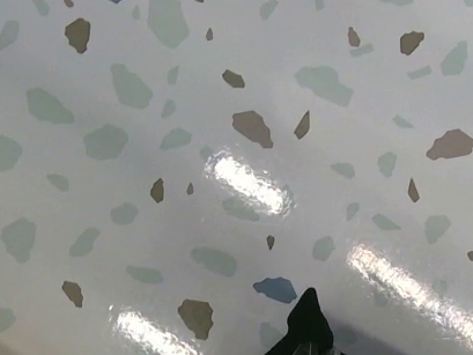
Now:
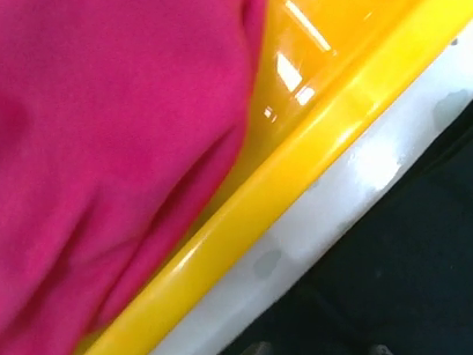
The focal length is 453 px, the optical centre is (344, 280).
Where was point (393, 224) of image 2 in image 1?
out of view
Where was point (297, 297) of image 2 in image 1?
out of view
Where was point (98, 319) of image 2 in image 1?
out of view
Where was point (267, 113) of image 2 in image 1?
out of view
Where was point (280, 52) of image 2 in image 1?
out of view
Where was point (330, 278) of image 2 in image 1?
out of view
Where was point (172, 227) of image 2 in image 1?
out of view
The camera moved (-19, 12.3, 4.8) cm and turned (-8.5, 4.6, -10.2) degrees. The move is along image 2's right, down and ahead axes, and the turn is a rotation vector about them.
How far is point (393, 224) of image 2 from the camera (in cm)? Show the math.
Match in image 1: out of view, so can't triangulate
Depth ≈ 17.3 cm
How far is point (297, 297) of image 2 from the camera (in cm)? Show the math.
Match in image 1: out of view, so can't triangulate
Depth ≈ 17.7 cm
